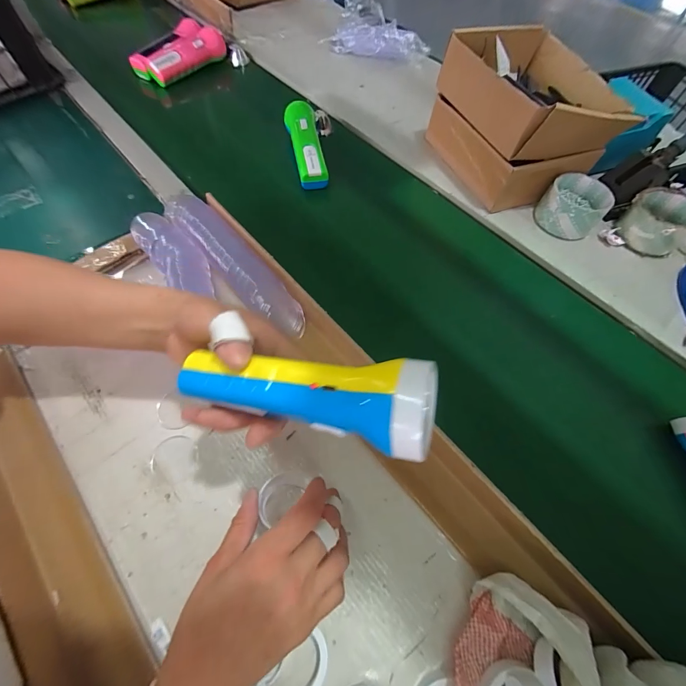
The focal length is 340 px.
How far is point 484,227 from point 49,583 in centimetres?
62.6

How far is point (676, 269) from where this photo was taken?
0.479 metres

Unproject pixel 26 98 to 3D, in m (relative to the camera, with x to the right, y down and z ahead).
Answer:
(-0.557, -0.431, 0.591)

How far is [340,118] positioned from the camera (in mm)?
626

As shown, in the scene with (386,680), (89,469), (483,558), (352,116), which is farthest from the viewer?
(352,116)

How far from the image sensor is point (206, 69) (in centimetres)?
72.0

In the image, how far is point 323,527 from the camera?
0.797 feet

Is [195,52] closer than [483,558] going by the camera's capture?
No

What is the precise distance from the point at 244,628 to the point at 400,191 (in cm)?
55.8

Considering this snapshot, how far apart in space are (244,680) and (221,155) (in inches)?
42.70

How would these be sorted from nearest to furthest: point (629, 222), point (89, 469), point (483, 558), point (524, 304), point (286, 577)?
point (286, 577), point (483, 558), point (89, 469), point (524, 304), point (629, 222)

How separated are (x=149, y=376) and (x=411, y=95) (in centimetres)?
68.4

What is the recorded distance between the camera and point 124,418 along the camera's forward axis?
1.146 feet

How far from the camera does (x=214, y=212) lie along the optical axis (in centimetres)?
42.0

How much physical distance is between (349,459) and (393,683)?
6.54 inches

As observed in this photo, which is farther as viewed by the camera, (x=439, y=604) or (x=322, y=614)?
(x=439, y=604)

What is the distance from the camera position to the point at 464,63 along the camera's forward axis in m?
0.480

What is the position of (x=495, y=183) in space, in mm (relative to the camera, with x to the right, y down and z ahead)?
(220, -229, 483)

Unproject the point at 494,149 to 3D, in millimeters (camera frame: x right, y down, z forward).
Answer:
(212, -269, 468)

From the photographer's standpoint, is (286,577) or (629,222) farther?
(629,222)

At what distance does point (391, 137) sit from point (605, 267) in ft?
1.346

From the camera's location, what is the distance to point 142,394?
36.0cm

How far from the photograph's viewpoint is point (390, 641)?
0.269 meters
